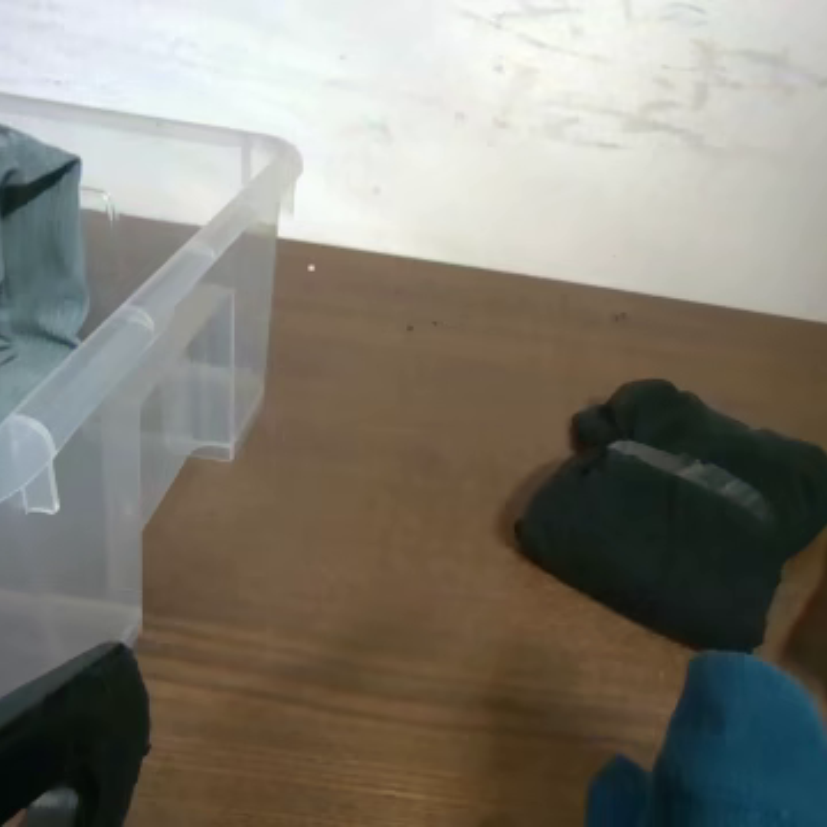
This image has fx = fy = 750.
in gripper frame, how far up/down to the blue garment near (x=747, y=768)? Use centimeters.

6.2 down

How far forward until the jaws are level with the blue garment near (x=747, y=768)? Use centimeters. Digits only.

3.9

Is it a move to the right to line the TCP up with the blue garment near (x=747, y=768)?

yes

